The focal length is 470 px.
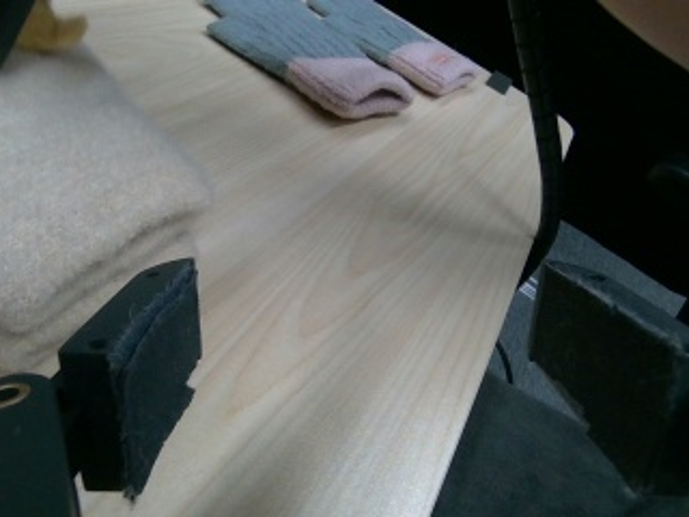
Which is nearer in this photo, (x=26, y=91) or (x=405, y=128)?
(x=26, y=91)

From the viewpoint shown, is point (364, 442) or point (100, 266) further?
point (364, 442)

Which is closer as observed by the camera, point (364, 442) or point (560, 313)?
point (560, 313)

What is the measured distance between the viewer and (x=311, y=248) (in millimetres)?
206

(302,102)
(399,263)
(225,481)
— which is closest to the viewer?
(225,481)

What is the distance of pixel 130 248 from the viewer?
0.460 feet

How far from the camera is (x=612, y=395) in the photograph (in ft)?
0.26

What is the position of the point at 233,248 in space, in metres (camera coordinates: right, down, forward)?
(-0.045, -0.004, 0.188)

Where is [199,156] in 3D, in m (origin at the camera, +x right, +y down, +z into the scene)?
(-0.069, -0.048, 0.217)

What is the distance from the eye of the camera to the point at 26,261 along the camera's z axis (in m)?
0.12

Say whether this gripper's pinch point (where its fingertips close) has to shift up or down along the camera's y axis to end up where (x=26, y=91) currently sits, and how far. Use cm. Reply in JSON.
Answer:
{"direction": "up", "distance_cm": 5.8}

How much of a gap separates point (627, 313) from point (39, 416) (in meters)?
0.09

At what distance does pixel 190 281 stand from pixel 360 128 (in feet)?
0.73

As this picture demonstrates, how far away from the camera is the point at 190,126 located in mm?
231

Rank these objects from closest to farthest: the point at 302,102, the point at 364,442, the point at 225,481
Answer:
the point at 225,481 → the point at 364,442 → the point at 302,102

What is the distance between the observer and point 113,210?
133 mm

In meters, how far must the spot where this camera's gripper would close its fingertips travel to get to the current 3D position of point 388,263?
0.10

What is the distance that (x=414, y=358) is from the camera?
187 millimetres

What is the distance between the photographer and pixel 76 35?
5.82 inches

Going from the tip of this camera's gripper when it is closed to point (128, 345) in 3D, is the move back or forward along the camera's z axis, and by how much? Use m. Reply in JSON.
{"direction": "back", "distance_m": 0.047}

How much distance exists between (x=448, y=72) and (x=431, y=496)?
0.32 m

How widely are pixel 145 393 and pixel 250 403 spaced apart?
0.269 feet

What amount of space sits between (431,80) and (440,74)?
11 millimetres

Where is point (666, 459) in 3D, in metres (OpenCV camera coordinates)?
(0.049, 0.031, 0.072)

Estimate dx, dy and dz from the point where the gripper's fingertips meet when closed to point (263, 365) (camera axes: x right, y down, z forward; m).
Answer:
(-0.033, 0.029, 0.045)

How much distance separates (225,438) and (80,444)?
3.13 inches

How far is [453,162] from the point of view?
30.9 centimetres
